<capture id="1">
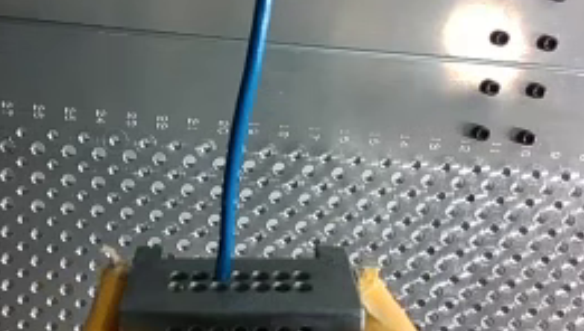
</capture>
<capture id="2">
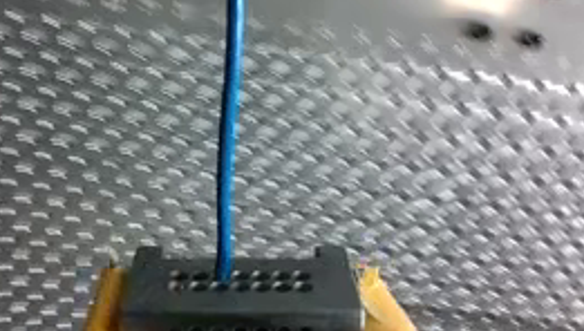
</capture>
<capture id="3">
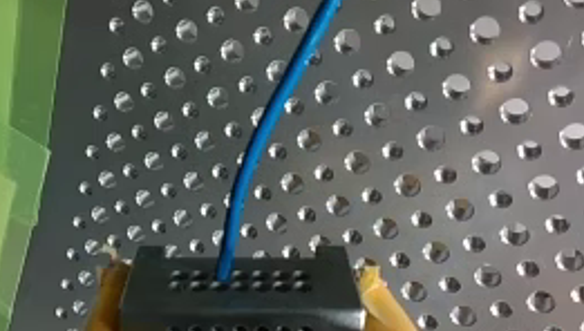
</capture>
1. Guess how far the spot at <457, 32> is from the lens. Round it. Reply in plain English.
Roughly 23 cm from the viewpoint.
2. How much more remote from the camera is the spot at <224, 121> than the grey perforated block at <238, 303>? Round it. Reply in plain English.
Approximately 16 cm.
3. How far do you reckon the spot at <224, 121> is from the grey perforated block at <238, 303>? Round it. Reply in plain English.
It's about 16 cm.
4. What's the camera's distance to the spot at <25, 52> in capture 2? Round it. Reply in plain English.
Somewhere near 37 cm.
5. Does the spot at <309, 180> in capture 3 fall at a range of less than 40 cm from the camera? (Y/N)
Y
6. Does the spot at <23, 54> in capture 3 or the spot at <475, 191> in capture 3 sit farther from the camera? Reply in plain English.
The spot at <23, 54> in capture 3, I'd say.
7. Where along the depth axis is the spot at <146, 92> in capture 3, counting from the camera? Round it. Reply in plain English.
Approximately 28 cm.
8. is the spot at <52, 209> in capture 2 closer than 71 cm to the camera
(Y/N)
Y
